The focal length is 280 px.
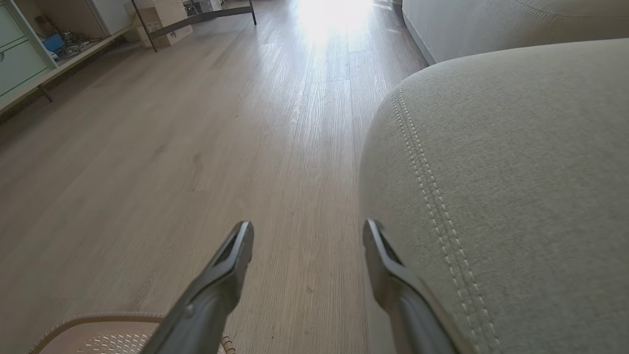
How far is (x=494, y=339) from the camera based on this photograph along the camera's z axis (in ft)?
0.39

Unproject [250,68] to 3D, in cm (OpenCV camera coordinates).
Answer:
(-29.9, -50.6, 130.5)

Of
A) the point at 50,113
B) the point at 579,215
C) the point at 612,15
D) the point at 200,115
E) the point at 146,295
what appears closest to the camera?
the point at 579,215

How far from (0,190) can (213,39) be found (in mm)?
1377

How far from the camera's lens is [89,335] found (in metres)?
0.32

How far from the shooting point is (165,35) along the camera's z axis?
5.965 ft

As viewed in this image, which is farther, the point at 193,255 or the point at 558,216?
the point at 193,255

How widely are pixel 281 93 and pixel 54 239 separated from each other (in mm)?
812

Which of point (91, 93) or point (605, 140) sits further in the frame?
point (91, 93)

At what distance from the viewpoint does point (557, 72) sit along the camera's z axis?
0.724 ft

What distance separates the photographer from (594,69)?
211mm

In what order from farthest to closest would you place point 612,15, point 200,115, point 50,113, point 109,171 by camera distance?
1. point 50,113
2. point 200,115
3. point 109,171
4. point 612,15

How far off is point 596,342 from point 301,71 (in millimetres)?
1213

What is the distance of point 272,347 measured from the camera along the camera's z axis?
41.1 cm

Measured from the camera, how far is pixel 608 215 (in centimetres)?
12.8

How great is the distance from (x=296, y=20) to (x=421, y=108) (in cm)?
185.5

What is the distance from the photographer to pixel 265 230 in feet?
1.91

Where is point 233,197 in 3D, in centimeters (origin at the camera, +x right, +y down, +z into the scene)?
(-19.7, 5.1, 66.9)

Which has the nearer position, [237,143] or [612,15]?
[612,15]

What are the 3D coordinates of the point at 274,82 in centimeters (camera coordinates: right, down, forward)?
(-16.5, -38.4, 114.2)

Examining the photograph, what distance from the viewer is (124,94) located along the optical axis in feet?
4.35

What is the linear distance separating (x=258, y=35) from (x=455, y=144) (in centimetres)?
179.3

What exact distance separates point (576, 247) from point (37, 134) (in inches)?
67.46
